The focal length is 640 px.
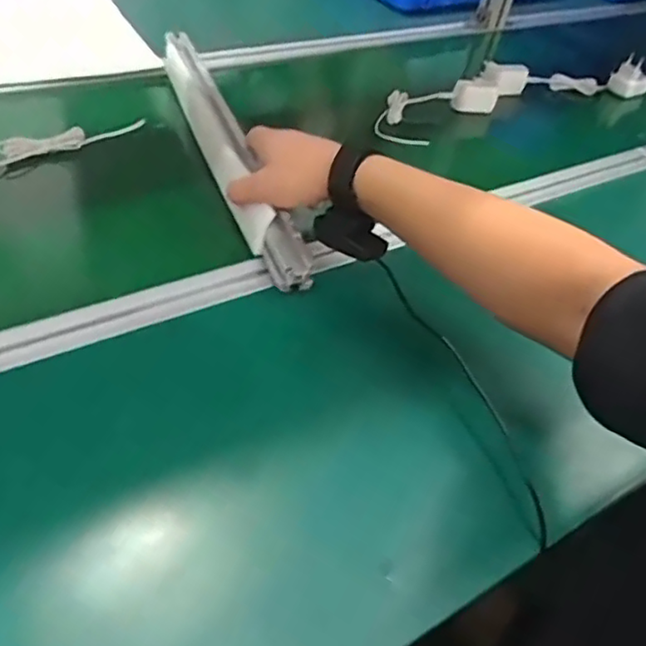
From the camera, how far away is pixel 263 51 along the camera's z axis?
957mm

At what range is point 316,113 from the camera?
1.779 metres

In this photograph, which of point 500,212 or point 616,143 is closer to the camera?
point 500,212

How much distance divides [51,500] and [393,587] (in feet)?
0.849

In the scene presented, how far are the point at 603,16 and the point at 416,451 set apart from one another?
1236 millimetres

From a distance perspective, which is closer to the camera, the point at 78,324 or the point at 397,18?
the point at 78,324

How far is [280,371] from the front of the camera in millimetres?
510

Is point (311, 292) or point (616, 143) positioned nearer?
point (311, 292)

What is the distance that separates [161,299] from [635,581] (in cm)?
41.1

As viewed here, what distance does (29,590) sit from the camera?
44.4cm

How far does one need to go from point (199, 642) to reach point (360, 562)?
0.419 feet

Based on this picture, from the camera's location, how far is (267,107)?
1.797m

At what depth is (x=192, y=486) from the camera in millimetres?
498

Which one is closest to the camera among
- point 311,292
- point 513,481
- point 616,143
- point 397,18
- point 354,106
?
point 513,481

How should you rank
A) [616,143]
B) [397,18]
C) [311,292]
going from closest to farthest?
1. [311,292]
2. [616,143]
3. [397,18]

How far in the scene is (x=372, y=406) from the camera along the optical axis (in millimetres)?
507

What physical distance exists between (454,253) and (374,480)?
7.43 inches

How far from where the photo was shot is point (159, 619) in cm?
46.4

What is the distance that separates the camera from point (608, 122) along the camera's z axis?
1049 mm

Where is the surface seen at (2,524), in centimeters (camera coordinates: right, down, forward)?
(-22.7, 14.2, 45.3)

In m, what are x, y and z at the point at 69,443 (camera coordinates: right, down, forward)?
(-0.191, 0.090, 0.482)

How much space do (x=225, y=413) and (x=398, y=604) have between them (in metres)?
0.189

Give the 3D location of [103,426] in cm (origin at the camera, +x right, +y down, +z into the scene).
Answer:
(-16.9, 7.9, 49.1)
